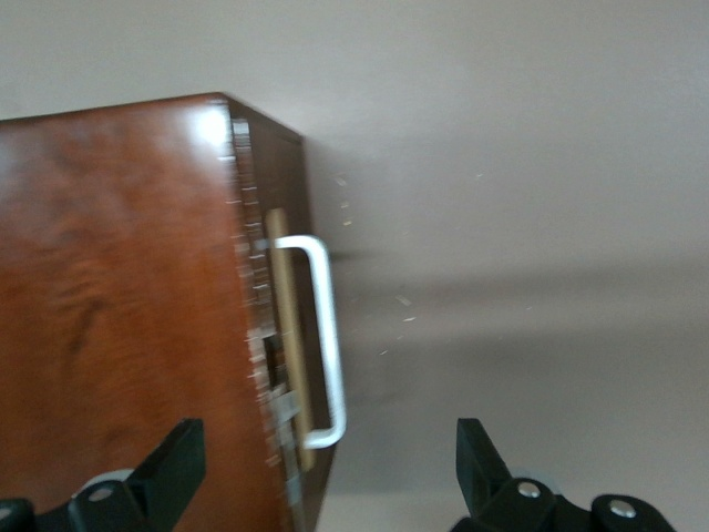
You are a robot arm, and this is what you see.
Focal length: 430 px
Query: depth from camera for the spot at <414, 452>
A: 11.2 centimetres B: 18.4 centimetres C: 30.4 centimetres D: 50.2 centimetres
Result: D: 50.2 centimetres
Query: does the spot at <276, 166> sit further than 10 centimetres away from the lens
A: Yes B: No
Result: A: Yes
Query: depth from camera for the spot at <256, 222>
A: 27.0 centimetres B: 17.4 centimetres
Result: A: 27.0 centimetres
